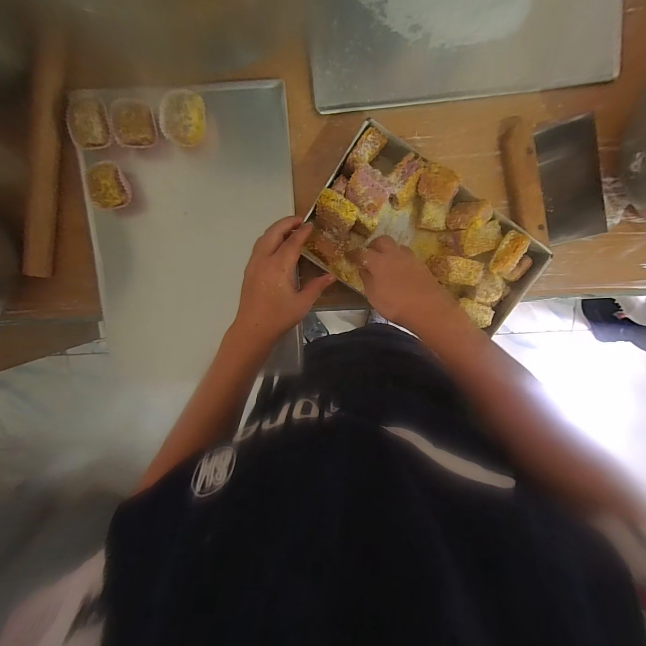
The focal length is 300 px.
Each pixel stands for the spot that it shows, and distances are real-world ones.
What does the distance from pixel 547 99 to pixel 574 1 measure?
0.326 ft

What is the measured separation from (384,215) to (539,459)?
29.7 centimetres

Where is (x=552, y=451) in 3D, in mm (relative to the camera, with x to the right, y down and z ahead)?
(170, 95, 222)

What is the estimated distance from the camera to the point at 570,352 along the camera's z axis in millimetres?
1254

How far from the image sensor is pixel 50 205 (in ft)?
1.19

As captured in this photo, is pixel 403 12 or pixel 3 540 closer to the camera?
pixel 403 12

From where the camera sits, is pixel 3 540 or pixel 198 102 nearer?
pixel 198 102

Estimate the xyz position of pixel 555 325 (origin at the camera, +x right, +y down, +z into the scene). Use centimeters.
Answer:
(97.2, 0.9, 125.3)

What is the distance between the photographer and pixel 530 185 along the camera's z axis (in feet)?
1.18

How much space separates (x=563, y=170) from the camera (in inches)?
17.17

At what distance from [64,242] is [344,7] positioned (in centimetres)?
44.5

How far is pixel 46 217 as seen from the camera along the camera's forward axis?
1.187 feet

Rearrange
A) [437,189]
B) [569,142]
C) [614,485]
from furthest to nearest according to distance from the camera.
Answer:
[569,142] > [437,189] > [614,485]

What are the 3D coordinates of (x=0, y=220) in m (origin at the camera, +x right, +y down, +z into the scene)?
(-0.378, -0.120, 0.351)

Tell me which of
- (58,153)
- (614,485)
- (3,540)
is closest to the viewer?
(614,485)

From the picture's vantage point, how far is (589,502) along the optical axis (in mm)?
200

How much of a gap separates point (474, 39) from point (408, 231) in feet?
0.74

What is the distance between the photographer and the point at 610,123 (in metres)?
0.36

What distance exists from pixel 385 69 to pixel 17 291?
0.52 metres

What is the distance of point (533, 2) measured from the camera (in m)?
0.35

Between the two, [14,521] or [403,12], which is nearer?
[403,12]

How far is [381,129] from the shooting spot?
32.7 centimetres

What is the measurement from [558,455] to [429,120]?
0.38 metres
